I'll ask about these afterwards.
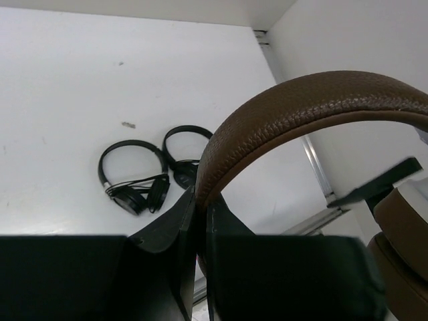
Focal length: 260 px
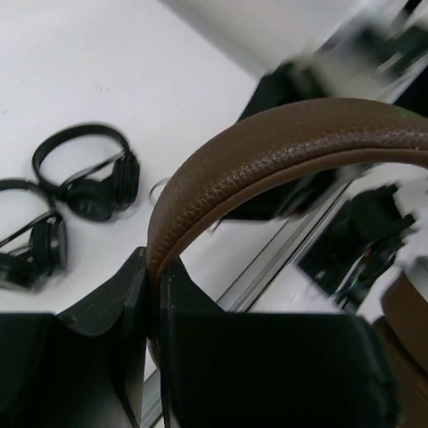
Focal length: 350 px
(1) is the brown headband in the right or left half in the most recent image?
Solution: right
